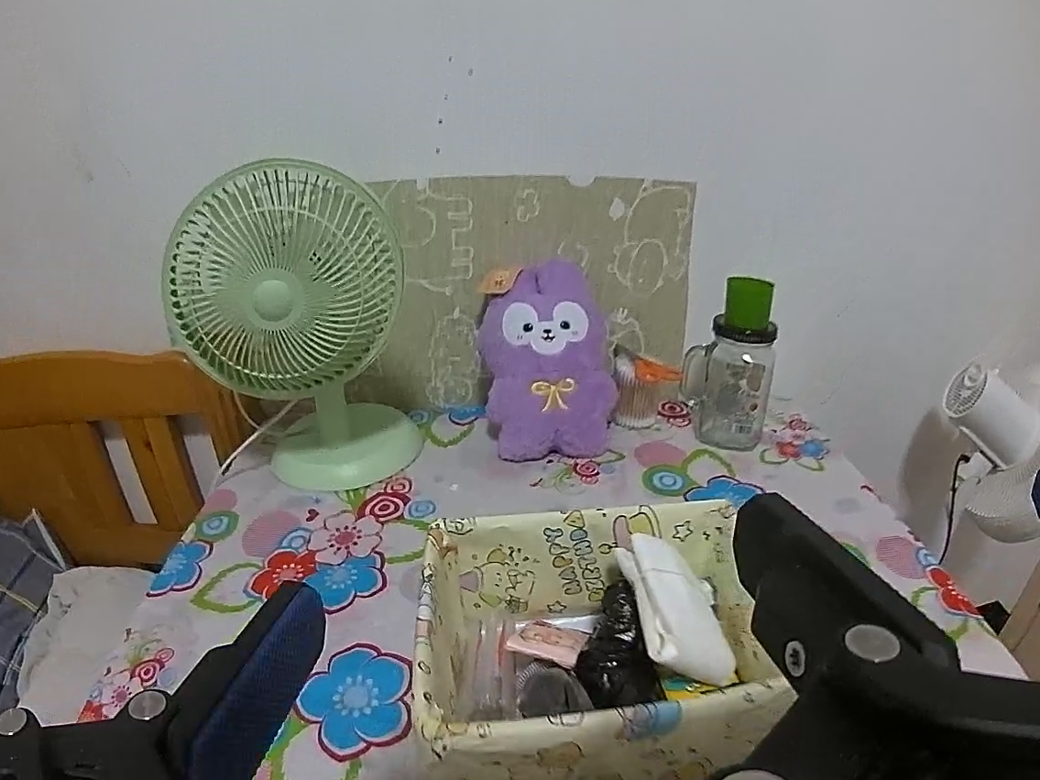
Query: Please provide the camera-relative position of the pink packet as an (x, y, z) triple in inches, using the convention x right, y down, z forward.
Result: (-0.2, 4.8, 12.0)
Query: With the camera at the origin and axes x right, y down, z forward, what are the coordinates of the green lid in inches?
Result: (7.9, -4.9, 21.6)
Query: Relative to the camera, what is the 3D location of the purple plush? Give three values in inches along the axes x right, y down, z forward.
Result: (-0.4, -2.2, 22.5)
